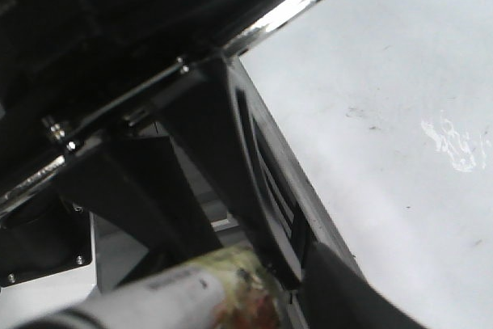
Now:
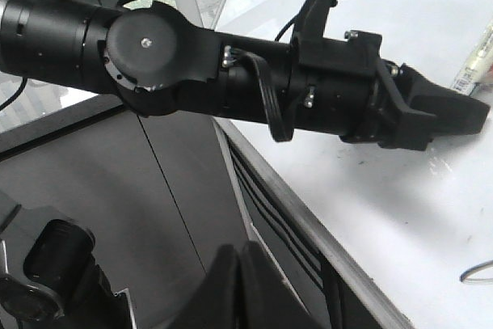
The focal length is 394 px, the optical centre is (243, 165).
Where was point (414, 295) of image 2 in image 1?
[398, 285]
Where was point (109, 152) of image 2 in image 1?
hidden
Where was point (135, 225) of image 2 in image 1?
hidden
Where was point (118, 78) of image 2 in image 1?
moved
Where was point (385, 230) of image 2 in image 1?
[382, 209]
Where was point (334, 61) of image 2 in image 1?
moved
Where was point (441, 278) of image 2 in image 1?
[434, 276]
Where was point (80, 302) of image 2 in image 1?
[27, 219]
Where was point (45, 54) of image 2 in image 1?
moved
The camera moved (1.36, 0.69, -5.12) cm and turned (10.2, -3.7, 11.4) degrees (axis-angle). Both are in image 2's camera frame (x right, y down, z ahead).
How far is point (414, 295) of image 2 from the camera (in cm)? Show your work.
Same point in image 1: (398, 285)
Lens distortion: small
With the camera's turn undone = (398, 285) rotated by (-10.2, 3.7, -11.4) degrees = (470, 331)
Parallax in x = 470 - 414 = 56 px
Pixels from centre = 470 - 243 = 227 px
Depth = (focal length × move right - pixels from centre × move ahead) / parallax = (394 × 1.36 - 227 × (-5.12)) / 56 = (535.84 - (-1162.24)) / 56 = 1698.08 / 56 = 30.3 cm
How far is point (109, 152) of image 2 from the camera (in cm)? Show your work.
Same point in image 1: hidden, so can't triangulate
Estimated depth ≈ 87.1 cm
